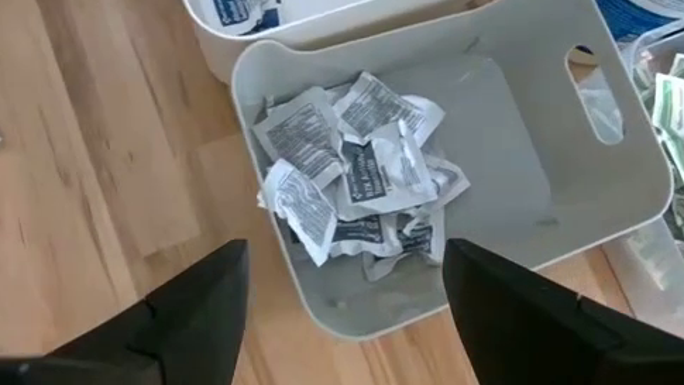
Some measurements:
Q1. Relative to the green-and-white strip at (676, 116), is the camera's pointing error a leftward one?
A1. yes

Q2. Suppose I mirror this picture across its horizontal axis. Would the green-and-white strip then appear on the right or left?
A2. right

